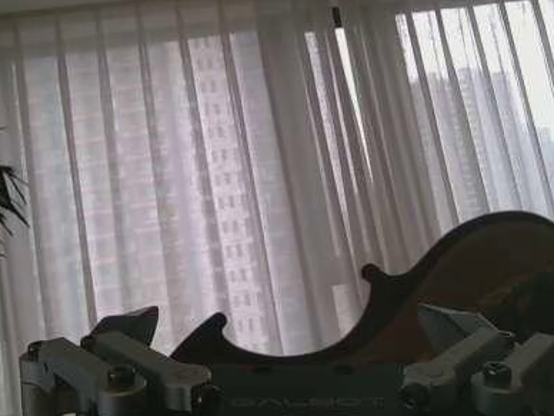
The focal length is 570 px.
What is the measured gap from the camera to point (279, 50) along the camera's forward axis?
8.648 ft

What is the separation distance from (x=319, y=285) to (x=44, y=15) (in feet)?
5.788

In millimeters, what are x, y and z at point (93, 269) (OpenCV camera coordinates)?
(-795, 262, 2409)

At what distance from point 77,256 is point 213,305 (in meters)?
0.624

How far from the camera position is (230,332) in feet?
7.958

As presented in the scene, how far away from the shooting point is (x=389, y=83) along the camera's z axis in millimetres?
2704

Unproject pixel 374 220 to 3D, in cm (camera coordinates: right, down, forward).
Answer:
(44.7, 5.4, 259.9)

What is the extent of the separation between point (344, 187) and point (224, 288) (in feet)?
2.334

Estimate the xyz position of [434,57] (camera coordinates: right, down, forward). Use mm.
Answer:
(774, -742, 2747)

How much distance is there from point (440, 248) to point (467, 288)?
0.545 ft

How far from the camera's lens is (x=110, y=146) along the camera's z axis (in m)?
2.483

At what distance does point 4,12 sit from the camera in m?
2.353

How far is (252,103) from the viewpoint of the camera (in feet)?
8.493

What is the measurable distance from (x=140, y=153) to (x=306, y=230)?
2.698 feet

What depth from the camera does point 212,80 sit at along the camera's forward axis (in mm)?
2578

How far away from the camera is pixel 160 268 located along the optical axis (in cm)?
244.5

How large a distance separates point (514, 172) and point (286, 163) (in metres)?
1.111

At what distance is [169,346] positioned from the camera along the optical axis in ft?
7.819
